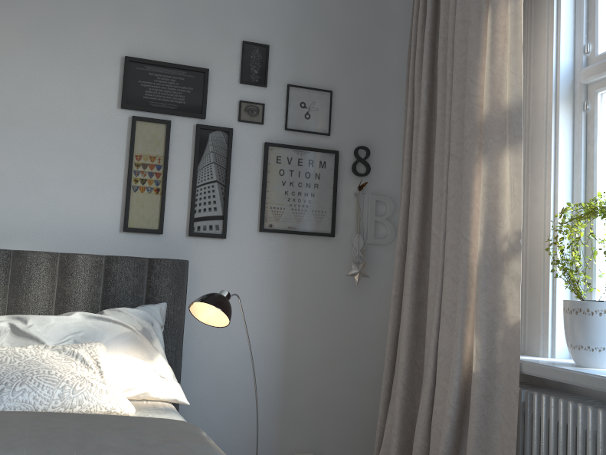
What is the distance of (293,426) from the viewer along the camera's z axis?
3.12 meters

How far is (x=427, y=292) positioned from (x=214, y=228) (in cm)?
98

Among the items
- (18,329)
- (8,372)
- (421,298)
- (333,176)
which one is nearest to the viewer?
(8,372)

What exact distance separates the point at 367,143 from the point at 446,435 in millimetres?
1480

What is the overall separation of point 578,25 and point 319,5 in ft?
4.20

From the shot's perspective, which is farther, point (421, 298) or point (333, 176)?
point (333, 176)

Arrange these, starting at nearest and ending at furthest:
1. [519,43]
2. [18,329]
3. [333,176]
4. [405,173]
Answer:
[519,43] → [18,329] → [405,173] → [333,176]

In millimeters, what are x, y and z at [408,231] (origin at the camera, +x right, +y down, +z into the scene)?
(463, 17, 2954)

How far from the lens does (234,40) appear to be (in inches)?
124

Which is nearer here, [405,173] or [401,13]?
[405,173]

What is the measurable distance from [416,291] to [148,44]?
1.59 meters

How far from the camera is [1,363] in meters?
2.10

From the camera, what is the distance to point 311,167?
10.5 feet

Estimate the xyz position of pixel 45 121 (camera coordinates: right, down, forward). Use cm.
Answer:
(-107, -44, 288)

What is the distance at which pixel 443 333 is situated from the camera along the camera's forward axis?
8.45 ft

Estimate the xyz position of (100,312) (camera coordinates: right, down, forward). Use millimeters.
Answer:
(-783, 329, 2673)

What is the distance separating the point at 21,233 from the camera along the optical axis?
2.82 meters

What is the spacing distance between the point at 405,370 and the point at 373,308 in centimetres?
55

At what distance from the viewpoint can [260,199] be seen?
3137 mm

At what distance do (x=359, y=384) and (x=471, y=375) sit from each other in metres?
0.86

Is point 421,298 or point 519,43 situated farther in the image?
point 421,298

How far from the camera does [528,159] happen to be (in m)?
2.57

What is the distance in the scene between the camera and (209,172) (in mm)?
3062
